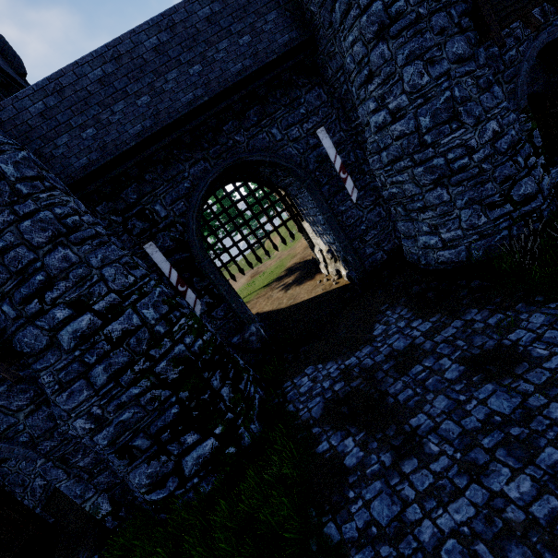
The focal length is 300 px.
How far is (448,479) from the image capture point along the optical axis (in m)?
4.70

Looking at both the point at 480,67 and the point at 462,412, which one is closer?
the point at 462,412

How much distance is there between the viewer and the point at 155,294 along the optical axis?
7372mm

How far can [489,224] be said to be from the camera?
847 cm

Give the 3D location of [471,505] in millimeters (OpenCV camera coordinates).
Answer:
(2804, 3301, 4265)

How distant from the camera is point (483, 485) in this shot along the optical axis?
14.4ft

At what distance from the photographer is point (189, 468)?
7268 millimetres

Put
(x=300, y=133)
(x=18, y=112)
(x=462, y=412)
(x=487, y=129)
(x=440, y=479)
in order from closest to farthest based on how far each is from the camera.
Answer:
(x=440, y=479) → (x=462, y=412) → (x=487, y=129) → (x=18, y=112) → (x=300, y=133)

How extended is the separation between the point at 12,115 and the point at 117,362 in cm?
761

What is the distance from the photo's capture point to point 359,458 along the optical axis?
19.2ft

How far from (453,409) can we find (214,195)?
38.0ft

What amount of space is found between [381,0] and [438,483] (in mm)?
10578

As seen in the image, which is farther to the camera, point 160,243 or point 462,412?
point 160,243

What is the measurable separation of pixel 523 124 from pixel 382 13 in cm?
574

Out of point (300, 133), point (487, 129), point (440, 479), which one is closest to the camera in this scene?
point (440, 479)

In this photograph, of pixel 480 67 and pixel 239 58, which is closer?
pixel 480 67

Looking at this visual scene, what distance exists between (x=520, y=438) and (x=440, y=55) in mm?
8604

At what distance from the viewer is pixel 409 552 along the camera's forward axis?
13.8 ft

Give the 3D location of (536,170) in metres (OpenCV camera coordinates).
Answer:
(7.46, -3.15, 8.50)

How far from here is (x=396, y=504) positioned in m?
4.82

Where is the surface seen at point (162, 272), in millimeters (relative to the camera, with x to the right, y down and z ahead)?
(-4080, -226, 10400)

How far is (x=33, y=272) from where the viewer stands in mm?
6300

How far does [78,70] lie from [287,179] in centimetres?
741
